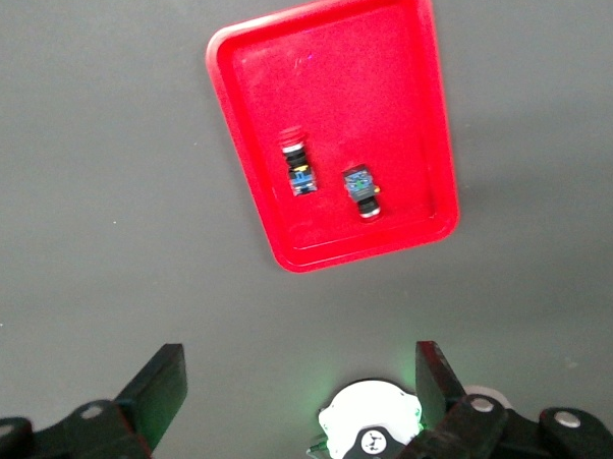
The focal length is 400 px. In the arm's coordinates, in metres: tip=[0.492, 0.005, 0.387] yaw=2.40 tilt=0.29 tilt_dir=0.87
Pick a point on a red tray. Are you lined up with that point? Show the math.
Red tray: at (342, 66)
Going straight down, the gripper lands at: (315, 157)
Gap right in the picture ≈ 0.037 m
Gap up in the picture ≈ 0.115 m
Picture right, in the arm's axes = (cos(yaw), sin(yaw)) = (cos(2.40), sin(2.40)) = (-0.737, 0.675)
Picture up, in the arm's axes = (-sin(yaw), cos(yaw)) = (-0.675, -0.737)
Move = gap right × picture right + gap up × picture up = 0.037 × (-0.737, 0.675) + 0.115 × (-0.675, -0.737) = (-0.105, -0.060) m
New position = tip + move = (0.492, 0.005) + (-0.105, -0.060) = (0.387, -0.055) m
Length of the move = √((-0.105)² + (-0.060)²) = 0.121 m
Lined up (within 0.02 m)? 0.121 ≥ 0.02, so no
